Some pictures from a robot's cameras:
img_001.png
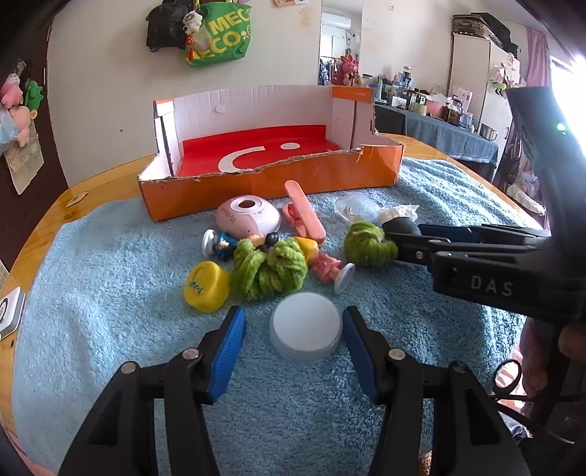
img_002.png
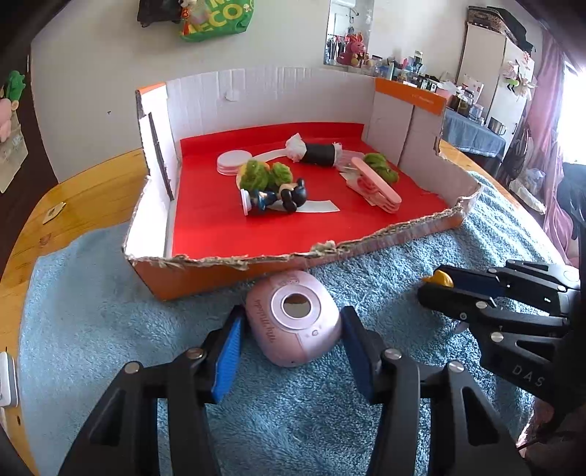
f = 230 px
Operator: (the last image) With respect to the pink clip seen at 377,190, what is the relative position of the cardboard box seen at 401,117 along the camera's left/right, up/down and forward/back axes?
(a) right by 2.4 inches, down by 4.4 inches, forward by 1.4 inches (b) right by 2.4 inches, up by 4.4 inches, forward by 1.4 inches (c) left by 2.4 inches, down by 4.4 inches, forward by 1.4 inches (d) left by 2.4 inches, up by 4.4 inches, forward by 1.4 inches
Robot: b
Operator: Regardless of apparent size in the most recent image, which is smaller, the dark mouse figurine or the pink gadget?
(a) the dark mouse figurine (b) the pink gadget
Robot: a
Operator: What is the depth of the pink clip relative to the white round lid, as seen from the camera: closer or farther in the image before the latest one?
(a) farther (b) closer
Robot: a
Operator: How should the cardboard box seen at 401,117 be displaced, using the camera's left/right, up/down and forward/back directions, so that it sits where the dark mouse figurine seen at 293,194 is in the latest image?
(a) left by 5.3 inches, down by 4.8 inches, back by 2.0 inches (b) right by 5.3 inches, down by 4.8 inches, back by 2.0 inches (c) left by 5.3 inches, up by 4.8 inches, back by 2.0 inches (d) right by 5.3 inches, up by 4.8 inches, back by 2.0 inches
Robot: a
